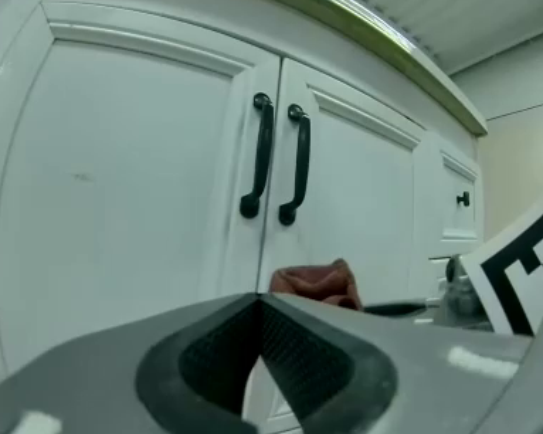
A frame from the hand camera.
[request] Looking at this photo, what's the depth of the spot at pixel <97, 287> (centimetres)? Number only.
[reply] 14.0
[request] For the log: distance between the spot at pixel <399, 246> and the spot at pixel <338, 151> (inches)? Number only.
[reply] 6.4
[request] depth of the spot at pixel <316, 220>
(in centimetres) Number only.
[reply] 22.3
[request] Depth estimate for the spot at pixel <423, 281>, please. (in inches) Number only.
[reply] 12.2
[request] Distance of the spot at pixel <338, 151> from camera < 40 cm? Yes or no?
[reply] Yes.
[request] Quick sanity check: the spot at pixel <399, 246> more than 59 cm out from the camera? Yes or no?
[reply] No.
